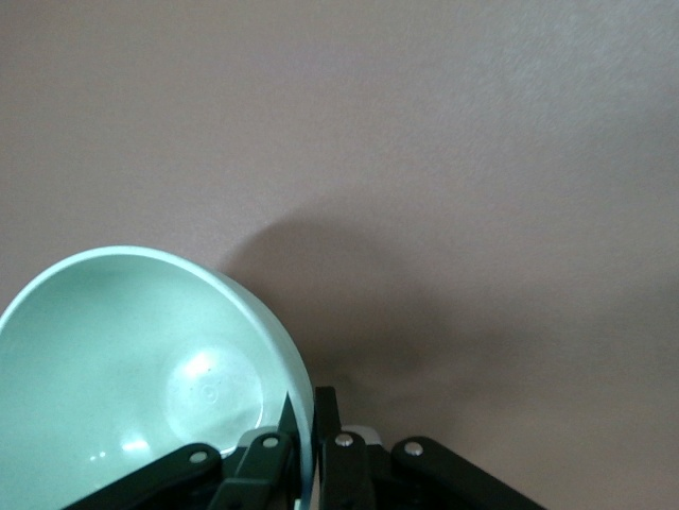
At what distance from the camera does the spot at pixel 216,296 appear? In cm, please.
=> about 16.2 centimeters
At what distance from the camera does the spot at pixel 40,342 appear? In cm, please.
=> about 14.4 centimeters
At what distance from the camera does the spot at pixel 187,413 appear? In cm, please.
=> about 17.5 centimeters
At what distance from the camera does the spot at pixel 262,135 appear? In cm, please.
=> about 19.2 centimeters
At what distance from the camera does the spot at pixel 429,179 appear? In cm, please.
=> about 17.6 centimeters
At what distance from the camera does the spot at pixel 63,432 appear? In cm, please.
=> about 15.4 centimeters
